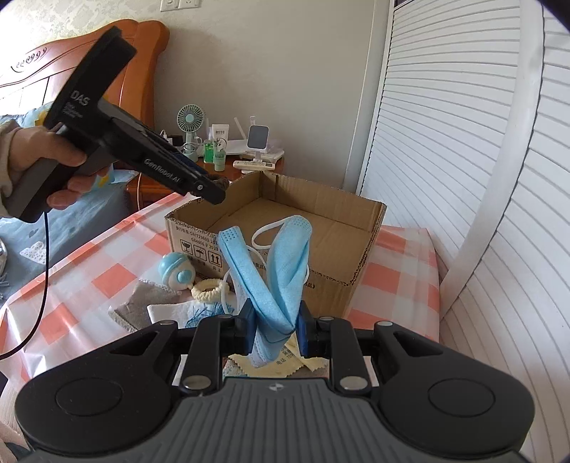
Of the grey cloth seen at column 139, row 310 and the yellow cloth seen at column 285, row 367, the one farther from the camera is the grey cloth.
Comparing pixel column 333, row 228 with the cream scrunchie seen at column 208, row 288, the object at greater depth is pixel column 333, row 228.
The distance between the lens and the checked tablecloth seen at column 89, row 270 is 32.9cm.
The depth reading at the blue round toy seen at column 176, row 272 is 30.2cm.
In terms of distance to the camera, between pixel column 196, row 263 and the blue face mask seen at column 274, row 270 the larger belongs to pixel column 196, row 263.
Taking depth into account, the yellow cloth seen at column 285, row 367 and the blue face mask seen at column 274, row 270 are 13.2cm apart.
